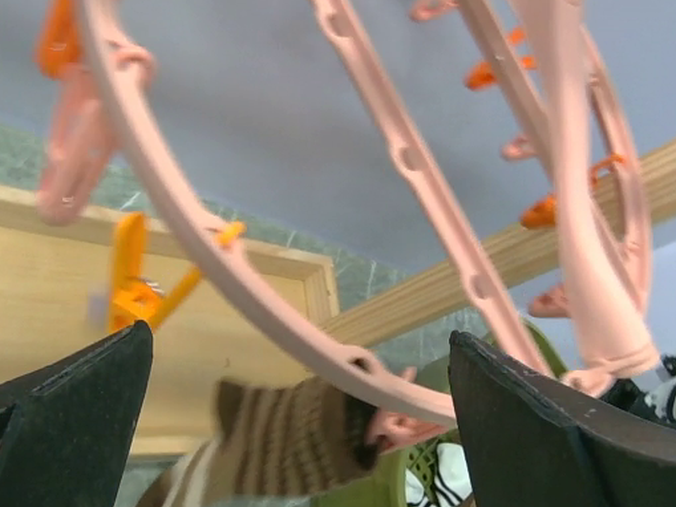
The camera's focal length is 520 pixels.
(1) What depth does the camera see the point at (209, 386) at?
Solution: Maybe 0.539 m.
(2) How far does the point at (105, 49) lie from the point of view of this shot?
Solution: 0.184 m, roughly.
(3) the depth at the point at (306, 179)?
Solution: Close to 0.653 m.
(4) Say the depth of the point at (118, 449).
Solution: The camera is 0.122 m from the point at (118, 449).
(5) From the camera, how far is the point at (514, 339)?
Solution: 0.230 m.
(6) From this vantage point, how far off is the point at (133, 401)?
Solution: The camera is 0.131 m from the point at (133, 401).
(7) Can you measure the point at (514, 339) to the point at (133, 401)?
Solution: The distance is about 0.164 m.
(8) Depth of the point at (671, 335) from the viewer?
Solution: Looks like 0.781 m.
